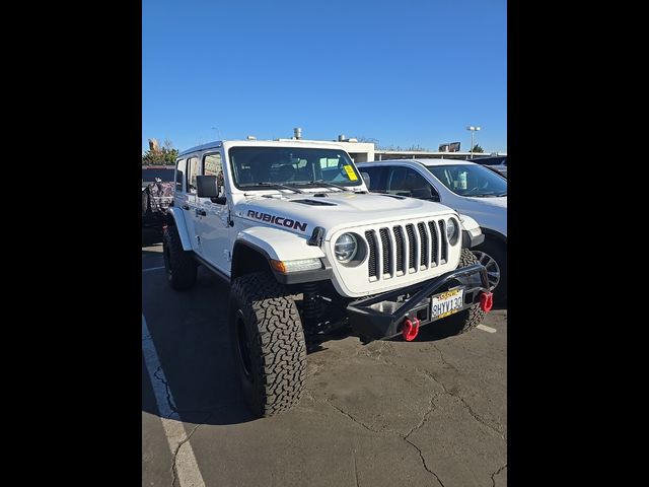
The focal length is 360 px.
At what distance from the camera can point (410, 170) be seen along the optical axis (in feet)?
18.9

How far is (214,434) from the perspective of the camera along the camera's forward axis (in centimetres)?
232

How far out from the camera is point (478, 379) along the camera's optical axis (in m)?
2.90

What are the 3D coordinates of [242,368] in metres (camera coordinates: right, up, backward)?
(-0.60, -0.93, -2.65)

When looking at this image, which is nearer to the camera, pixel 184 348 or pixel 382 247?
pixel 382 247

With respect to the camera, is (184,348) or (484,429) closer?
(484,429)

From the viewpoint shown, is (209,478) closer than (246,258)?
Yes

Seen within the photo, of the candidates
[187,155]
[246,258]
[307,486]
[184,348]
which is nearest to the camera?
[307,486]

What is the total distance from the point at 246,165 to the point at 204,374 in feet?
6.48

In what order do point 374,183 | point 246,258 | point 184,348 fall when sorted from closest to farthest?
point 246,258
point 184,348
point 374,183

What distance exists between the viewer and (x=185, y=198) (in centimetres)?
491

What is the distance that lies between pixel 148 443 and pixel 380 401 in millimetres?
1580

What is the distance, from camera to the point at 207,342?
143 inches

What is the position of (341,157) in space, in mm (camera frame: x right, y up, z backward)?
(194, 995, -4152)

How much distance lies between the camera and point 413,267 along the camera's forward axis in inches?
103

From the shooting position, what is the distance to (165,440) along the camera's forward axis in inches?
89.8

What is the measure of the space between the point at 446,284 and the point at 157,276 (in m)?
5.26

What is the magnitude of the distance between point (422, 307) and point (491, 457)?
93 cm

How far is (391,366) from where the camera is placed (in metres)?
3.12

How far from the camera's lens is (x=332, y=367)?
312cm

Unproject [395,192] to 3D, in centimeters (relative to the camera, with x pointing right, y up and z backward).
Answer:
(114, 82, -572)

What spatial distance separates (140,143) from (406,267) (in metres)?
1.87

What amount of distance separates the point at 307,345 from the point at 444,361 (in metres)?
1.34
